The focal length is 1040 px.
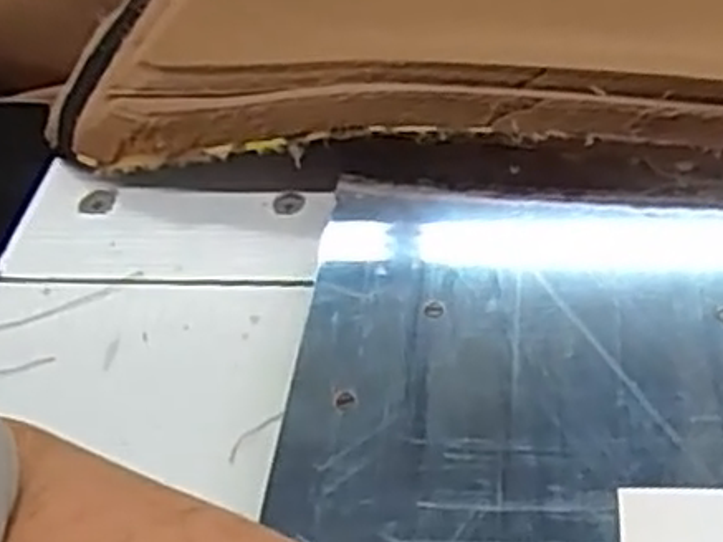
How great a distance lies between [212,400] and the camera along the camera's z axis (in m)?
0.439

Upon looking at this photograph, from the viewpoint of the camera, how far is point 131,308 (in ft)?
1.561

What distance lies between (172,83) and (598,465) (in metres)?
0.285

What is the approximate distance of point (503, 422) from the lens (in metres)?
0.393

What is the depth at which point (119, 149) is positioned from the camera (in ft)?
1.691

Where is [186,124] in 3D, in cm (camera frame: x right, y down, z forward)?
(-7.8, -6.9, 50.2)

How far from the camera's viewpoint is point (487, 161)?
48.8 centimetres

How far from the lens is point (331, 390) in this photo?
1.335ft

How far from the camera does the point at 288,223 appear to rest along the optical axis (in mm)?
506

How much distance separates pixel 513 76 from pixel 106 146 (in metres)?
0.195

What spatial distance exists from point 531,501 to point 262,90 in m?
0.243

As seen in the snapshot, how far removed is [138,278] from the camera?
19.18 inches

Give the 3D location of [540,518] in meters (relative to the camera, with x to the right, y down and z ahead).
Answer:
(0.063, 0.084, 0.361)

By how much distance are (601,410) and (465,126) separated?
15.6 centimetres

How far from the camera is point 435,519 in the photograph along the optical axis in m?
0.365

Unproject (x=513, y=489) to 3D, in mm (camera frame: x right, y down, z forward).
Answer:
(55, 76, 372)

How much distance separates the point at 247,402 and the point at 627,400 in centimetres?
15.0
